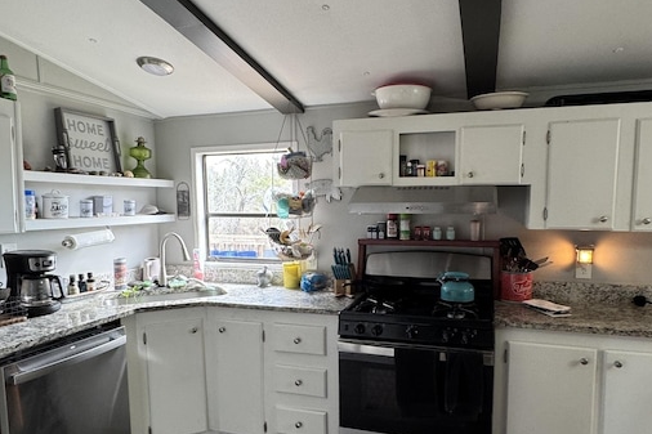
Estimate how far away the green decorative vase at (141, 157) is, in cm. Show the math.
Edges: (139, 136), (139, 178)
Physical size: about 31.4 cm
Size in the image = 178 - 136 = 42 px
Focal length: about 440 px
Depth = focal length * physical size / size in the image = 440 * 31.4 / 42 = 329.0 cm
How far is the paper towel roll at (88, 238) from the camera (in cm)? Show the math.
Edges: (62, 243), (114, 234)
Physical size: about 34.4 cm
Size in the image = sqrt((114 - 62)^2 + (243 - 234)^2) = 53 px
Depth = focal length * physical size / size in the image = 440 * 34.4 / 53 = 285.6 cm
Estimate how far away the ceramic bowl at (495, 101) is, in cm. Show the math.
Edges: (471, 102), (527, 97)
Physical size: about 33.4 cm
Size in the image = sqrt((527 - 471)^2 + (102 - 97)^2) = 56 px
Depth = focal length * physical size / size in the image = 440 * 33.4 / 56 = 262.4 cm
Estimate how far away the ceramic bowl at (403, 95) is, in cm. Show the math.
Edges: (374, 95), (431, 97)
Physical size: about 34.2 cm
Size in the image = sqrt((431 - 374)^2 + (97 - 95)^2) = 57 px
Depth = focal length * physical size / size in the image = 440 * 34.2 / 57 = 264.0 cm
